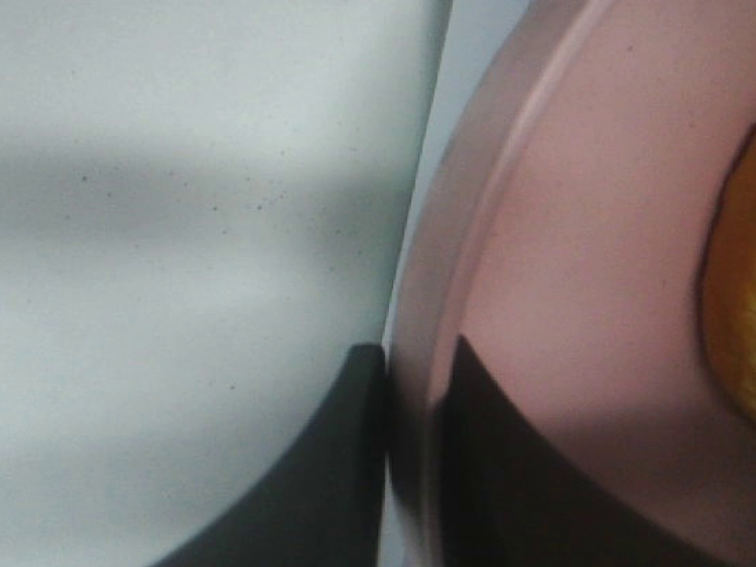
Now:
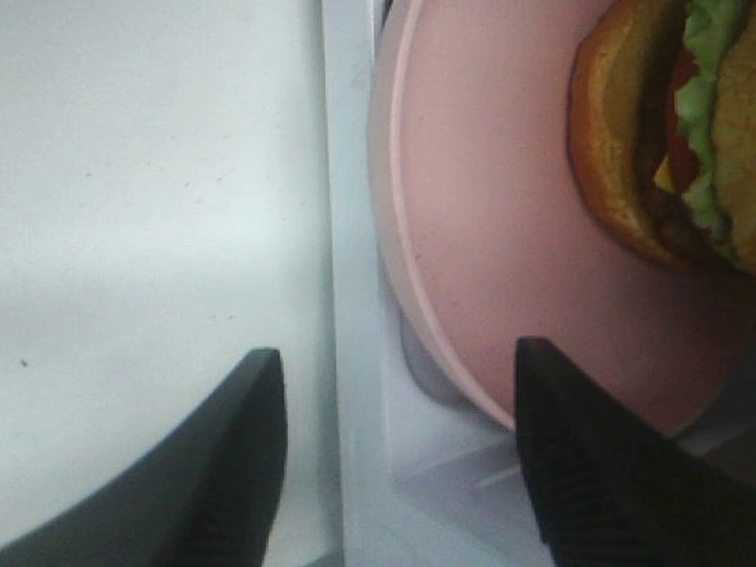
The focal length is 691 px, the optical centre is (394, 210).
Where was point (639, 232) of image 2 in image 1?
out of view
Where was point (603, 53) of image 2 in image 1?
out of view
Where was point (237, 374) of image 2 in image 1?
on the gripper
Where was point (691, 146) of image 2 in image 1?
out of view
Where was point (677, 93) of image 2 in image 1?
out of view
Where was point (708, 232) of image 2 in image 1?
out of view
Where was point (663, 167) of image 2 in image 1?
out of view
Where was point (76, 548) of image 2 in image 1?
on the gripper
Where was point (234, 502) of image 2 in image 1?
on the gripper
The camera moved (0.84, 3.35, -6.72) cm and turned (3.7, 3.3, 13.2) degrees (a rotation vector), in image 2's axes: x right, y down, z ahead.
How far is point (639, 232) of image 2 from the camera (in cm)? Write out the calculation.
In image 1: out of view, so can't triangulate
Estimated depth ~ 22.9 cm
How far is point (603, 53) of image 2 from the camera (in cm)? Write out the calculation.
In image 1: out of view, so can't triangulate
Estimated depth ~ 22.5 cm
